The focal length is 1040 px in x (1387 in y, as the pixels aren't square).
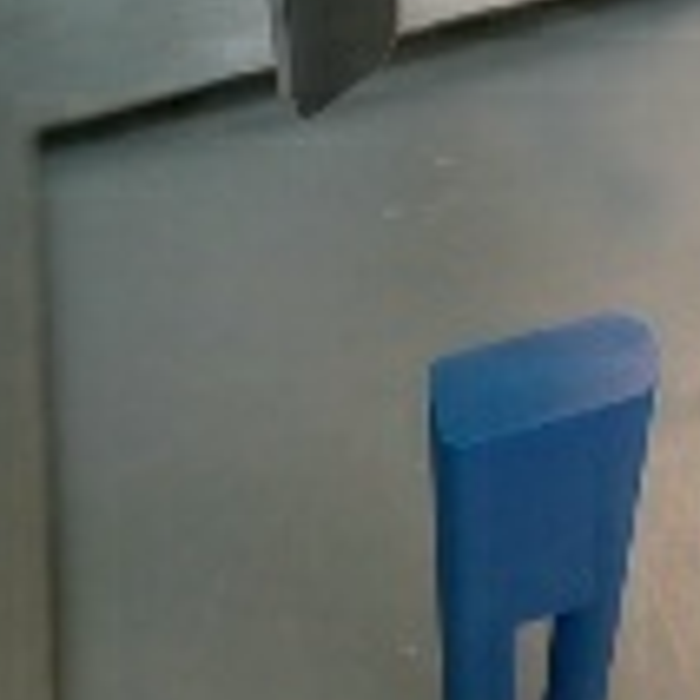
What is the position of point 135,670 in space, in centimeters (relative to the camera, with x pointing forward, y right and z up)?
(26.7, -5.4, -6.2)

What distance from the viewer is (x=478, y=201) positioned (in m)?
0.341

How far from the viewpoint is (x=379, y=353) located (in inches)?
12.29

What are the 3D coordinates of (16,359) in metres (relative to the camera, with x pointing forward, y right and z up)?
(0.305, -0.093, -0.003)

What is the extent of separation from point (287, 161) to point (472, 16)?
7.8 centimetres

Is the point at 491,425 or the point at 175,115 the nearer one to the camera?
the point at 491,425

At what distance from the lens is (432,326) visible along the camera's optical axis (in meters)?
0.316

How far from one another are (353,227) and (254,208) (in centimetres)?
3.4

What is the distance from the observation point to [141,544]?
0.286 metres

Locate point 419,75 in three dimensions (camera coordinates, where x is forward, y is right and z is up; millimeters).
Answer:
(375, 25, 73)

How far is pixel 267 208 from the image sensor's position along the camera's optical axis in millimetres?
348

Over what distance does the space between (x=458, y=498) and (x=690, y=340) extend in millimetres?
153

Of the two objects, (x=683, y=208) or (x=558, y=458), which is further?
(x=683, y=208)

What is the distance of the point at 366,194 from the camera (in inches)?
13.68

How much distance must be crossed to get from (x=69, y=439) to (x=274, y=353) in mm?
61

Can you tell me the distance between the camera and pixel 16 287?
32.1 cm

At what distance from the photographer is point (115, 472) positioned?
300mm

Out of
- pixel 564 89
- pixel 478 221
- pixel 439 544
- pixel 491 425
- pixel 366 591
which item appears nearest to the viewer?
pixel 491 425

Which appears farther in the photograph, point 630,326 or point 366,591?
point 366,591

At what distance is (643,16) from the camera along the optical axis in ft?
1.251

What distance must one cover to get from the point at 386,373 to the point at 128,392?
76 millimetres

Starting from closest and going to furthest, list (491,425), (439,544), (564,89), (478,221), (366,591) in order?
(491,425) → (439,544) → (366,591) → (478,221) → (564,89)

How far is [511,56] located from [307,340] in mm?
120
